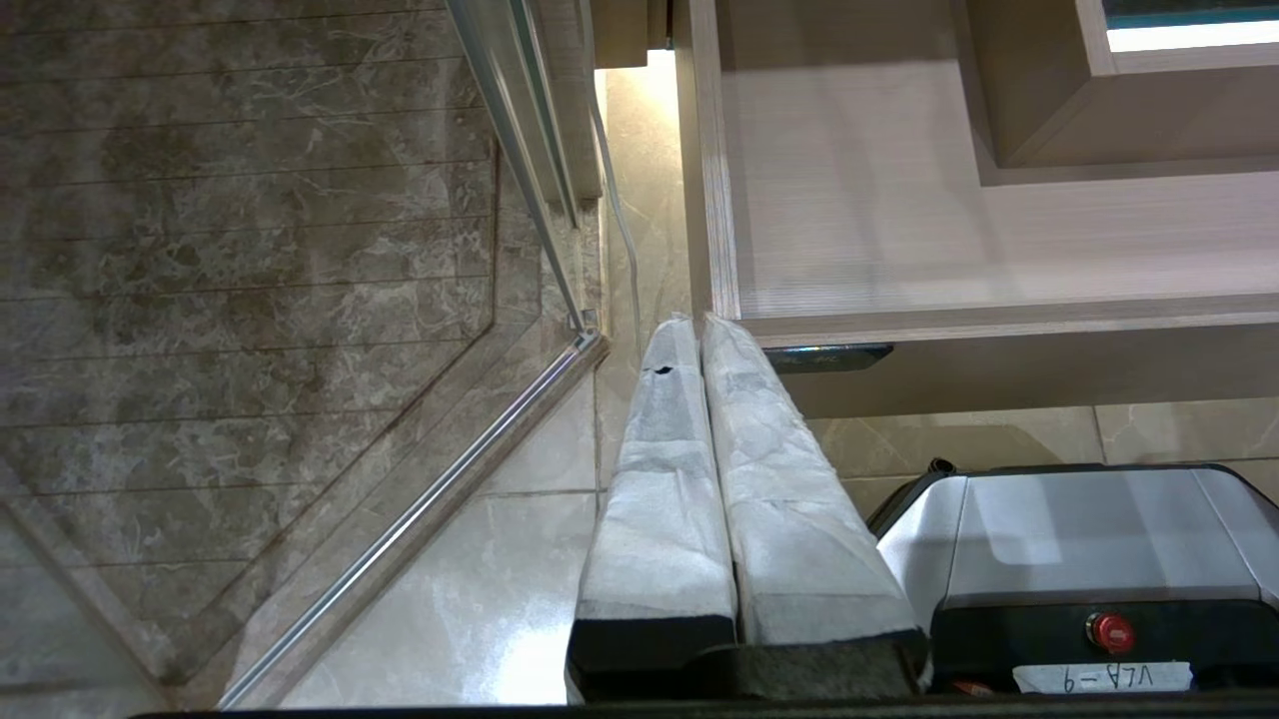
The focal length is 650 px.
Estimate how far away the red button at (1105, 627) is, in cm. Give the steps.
Physical size ~ 3.4 cm
Endpoints: (1091, 616), (1131, 649)
Apparent size = sqrt((1131 - 1091)**2 + (649 - 616)**2) = 52 px
Distance = focal length * physical size / apparent size = 650 * 3.4 / 52 = 42.5 cm
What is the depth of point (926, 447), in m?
0.718
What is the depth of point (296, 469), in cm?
70.0
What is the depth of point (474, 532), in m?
0.699
